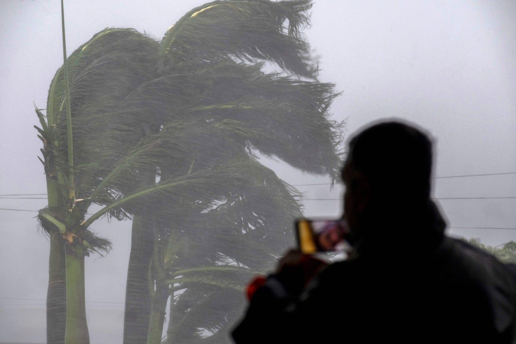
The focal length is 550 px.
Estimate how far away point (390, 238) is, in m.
1.27
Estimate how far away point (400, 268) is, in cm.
125.3
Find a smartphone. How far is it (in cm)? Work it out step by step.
Position in the image: (321, 235)
Edge pixels: (296, 234), (346, 236)
Size in the image = √((346 - 296)² + (236 - 234)²) = 50 px
Physical size ≈ 12.5 cm
Distance from the camera = focal length × physical size / size in the image = 550 × 12.5 / 50 = 137.5 cm
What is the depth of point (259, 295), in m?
1.25
